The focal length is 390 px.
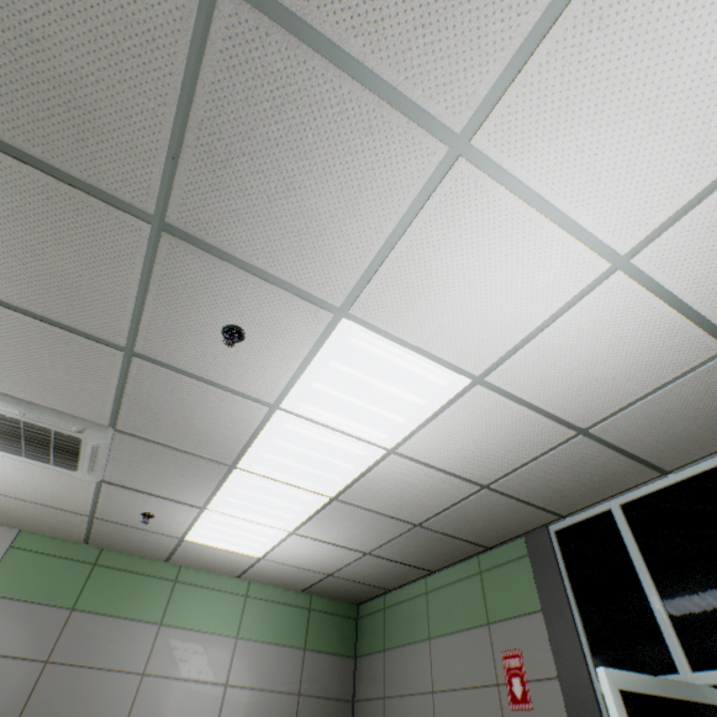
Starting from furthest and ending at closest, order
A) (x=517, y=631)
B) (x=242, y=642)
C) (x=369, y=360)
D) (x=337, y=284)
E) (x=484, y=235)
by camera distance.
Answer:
(x=242, y=642) → (x=517, y=631) → (x=369, y=360) → (x=337, y=284) → (x=484, y=235)

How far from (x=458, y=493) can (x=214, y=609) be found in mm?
3962

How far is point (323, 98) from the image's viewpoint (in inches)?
59.8

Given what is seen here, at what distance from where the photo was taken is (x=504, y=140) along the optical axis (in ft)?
5.20

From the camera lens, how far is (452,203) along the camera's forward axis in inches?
69.6

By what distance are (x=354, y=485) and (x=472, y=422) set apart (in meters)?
1.32

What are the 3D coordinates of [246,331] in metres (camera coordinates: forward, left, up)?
(2.35, 0.67, 0.16)

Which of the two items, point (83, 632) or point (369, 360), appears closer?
point (369, 360)

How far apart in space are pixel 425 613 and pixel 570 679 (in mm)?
2056

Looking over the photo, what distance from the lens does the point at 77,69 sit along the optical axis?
4.91 ft

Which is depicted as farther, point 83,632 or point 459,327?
point 83,632

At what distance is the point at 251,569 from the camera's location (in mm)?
5327

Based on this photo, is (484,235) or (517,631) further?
(517,631)

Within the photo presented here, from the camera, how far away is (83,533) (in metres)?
4.73

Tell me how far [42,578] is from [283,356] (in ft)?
15.3

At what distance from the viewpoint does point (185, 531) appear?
4.55 meters

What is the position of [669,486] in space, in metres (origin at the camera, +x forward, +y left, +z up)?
(3.19, -2.52, -1.04)

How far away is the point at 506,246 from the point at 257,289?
1.29 metres

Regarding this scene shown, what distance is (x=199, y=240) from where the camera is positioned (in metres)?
1.97

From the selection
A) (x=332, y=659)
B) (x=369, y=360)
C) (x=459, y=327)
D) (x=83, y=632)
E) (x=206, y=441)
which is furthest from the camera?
(x=332, y=659)

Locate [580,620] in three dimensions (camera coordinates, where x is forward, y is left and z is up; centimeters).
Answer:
(335, -191, -225)

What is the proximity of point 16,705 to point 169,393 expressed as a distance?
4.05 m

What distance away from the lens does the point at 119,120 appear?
161cm
